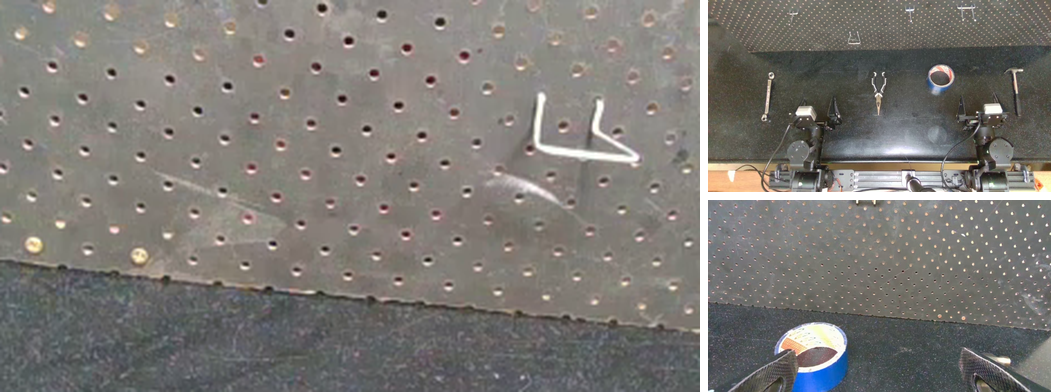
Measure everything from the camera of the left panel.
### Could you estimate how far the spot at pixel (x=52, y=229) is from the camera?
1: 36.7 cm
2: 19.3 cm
1

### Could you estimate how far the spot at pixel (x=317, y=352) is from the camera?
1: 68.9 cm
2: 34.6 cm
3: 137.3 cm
2

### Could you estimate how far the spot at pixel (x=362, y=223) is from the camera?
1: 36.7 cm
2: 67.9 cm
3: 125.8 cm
1

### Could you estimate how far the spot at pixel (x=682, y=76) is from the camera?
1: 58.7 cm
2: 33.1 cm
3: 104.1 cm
2

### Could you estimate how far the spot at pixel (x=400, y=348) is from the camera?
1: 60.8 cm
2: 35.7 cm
2

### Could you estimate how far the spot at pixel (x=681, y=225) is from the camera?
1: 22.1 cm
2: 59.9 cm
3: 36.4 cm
3

